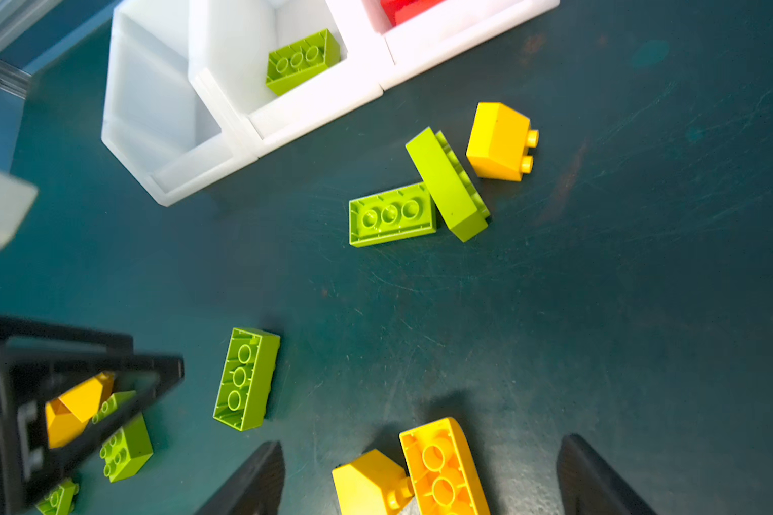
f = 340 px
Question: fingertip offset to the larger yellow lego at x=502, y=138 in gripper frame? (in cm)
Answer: 5.2 to the right; 6.5 up; 15.3 forward

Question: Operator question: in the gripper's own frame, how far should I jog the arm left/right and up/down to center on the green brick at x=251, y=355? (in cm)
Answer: 12.2 to the left; 7.9 down

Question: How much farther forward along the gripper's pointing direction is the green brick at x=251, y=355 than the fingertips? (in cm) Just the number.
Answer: 14.3

